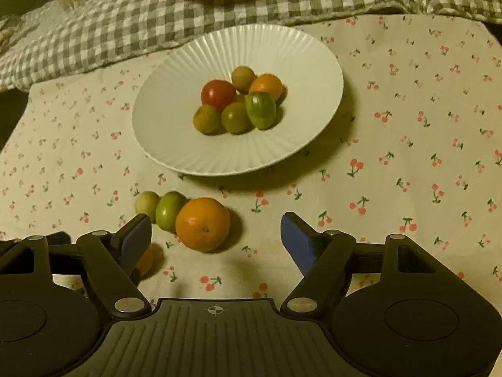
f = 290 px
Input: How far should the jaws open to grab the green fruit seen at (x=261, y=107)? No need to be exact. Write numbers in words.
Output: One inch.
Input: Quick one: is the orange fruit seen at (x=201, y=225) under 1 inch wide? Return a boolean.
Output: False
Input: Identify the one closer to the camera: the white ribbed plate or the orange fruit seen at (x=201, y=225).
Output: The orange fruit.
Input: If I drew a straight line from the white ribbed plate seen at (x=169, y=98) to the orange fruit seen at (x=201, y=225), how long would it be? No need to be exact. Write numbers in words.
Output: Six inches.
